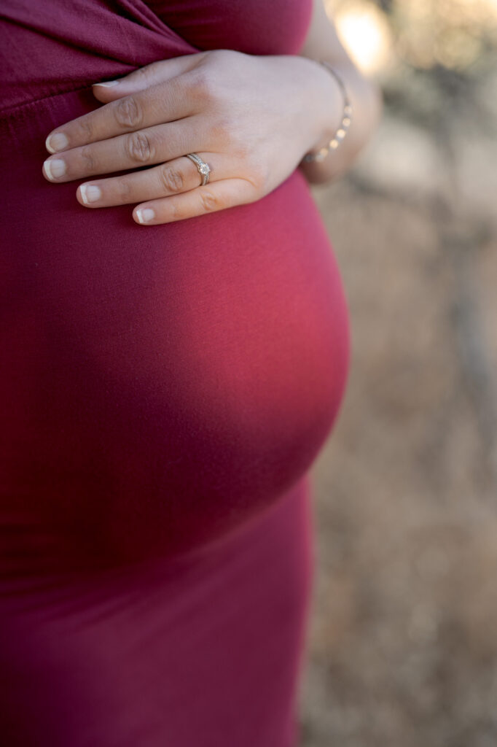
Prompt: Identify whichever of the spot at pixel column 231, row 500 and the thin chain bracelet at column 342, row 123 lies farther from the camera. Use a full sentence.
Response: When the spot at pixel column 231, row 500 and the thin chain bracelet at column 342, row 123 are compared by camera distance, the farther is the thin chain bracelet at column 342, row 123.

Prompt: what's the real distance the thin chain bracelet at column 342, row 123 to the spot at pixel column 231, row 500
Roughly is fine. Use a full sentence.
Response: The actual distance between the thin chain bracelet at column 342, row 123 and the spot at pixel column 231, row 500 is close to 251 mm.

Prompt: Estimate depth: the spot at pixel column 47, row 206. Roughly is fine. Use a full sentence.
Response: The scene depth at the spot at pixel column 47, row 206 is 494 mm.

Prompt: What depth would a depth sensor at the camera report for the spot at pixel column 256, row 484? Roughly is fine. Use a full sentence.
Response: From where the picture was taken, the spot at pixel column 256, row 484 is about 561 mm away.

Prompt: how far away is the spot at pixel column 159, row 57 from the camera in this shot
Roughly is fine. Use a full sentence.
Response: The camera's distance to the spot at pixel column 159, row 57 comes out to 532 mm.

